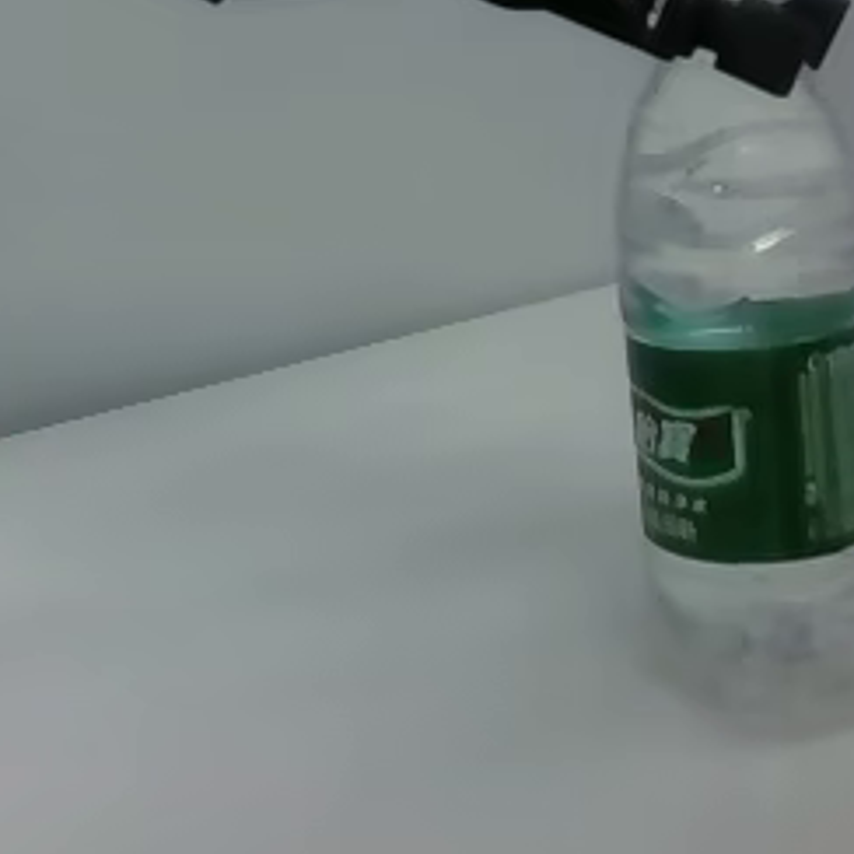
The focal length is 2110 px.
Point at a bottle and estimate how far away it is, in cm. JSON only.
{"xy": [747, 281], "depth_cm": 48.5}
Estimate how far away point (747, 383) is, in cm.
49.1
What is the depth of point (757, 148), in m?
0.486
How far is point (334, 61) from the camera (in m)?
0.893
